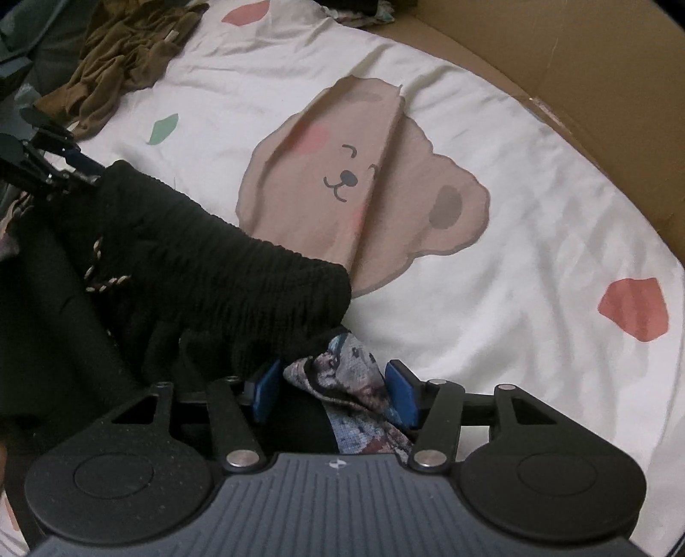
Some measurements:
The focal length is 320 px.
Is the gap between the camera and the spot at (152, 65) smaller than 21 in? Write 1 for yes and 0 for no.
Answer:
1
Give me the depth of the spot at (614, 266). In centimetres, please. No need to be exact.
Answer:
17 cm
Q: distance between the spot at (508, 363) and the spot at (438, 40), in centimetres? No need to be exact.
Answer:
45 cm
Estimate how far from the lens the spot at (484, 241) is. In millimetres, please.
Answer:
186 mm
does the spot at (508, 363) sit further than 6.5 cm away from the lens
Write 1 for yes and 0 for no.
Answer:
1
